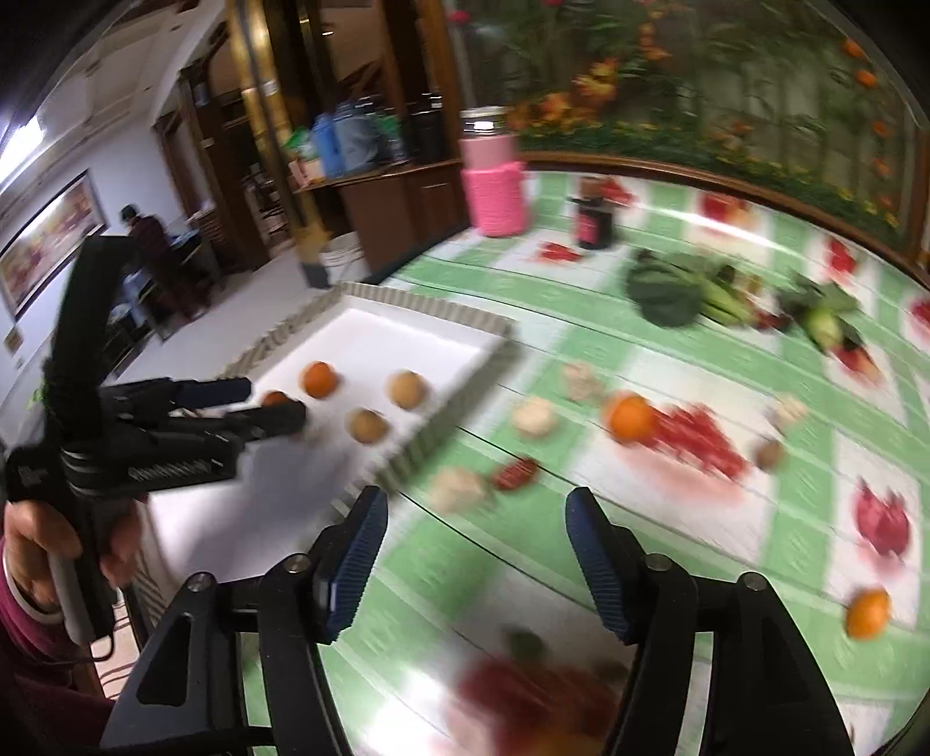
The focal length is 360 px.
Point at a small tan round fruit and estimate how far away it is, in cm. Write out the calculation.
Location: (366, 426)
Opposite edges: (352, 411), (380, 440)
Size in pixels = sqrt((380 - 352)^2 + (440 - 411)^2) = 40 px
True size: about 2.7 cm
Distance = focal length * true size / size in pixels = 360 * 2.7 / 40 = 24.3 cm
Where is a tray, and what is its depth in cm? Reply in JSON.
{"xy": [369, 332], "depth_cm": 33.7}
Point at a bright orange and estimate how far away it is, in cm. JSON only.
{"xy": [318, 379], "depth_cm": 27.0}
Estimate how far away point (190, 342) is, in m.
2.203
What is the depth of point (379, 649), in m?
0.146
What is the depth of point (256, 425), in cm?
14.4
